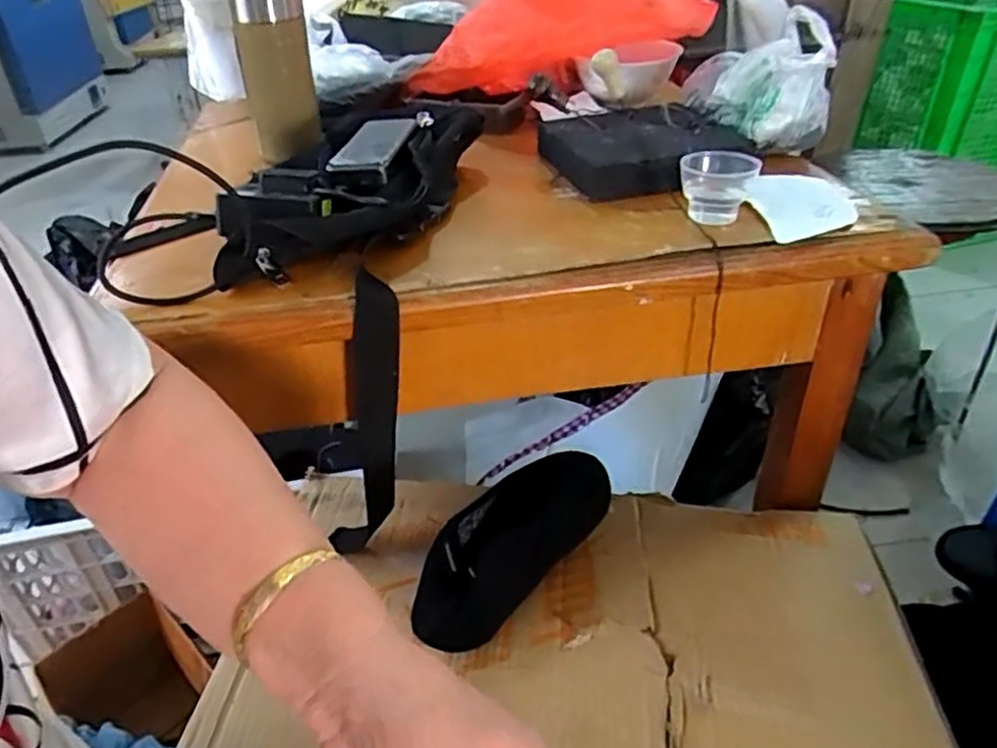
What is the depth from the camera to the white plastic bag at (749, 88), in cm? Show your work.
Edges: (681, 91), (829, 90)
Physical size parallel to the image plane ≈ 13.6 cm
Apparent size = √((829 − 681)² + (91 − 90)²) = 148 px
Focal length ≈ 700 px
Distance from the camera = focal length × physical size ÷ apparent size = 700 × 13.6 ÷ 148 = 64.3 cm
